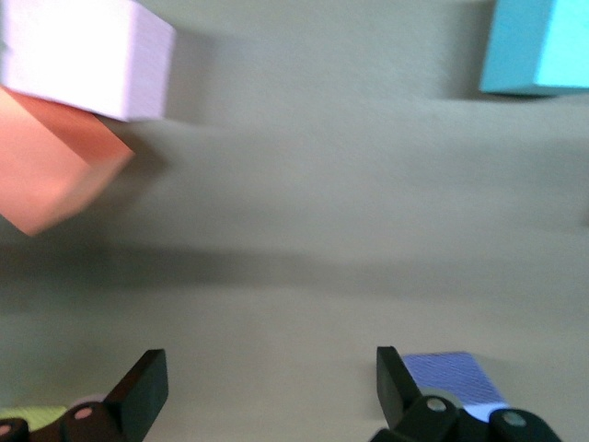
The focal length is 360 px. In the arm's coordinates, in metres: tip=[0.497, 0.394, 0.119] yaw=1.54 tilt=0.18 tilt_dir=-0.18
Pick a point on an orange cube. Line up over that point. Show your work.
Orange cube: at (60, 156)
Where the gripper would land: (285, 253)
Error right in the image ≈ -0.114 m
Error up in the image ≈ 0.086 m
Image right, in the arm's axes = (cos(yaw), sin(yaw)) = (cos(1.54), sin(1.54)) = (0.031, 1.000)
Image up, in the arm's axes = (-sin(yaw), cos(yaw)) = (-1.000, 0.031)
Move = error right × image right + error up × image up = -0.114 × (0.031, 1.000) + 0.086 × (-1.000, 0.031) = (-0.090, -0.111) m
Target = tip + move = (0.497, 0.394) + (-0.090, -0.111) = (0.407, 0.283) m
Length of the move = √((-0.090)² + (-0.111)²) = 0.143 m
Lined up before moving (within 0.02 m)? 0.143 ≥ 0.02, so no
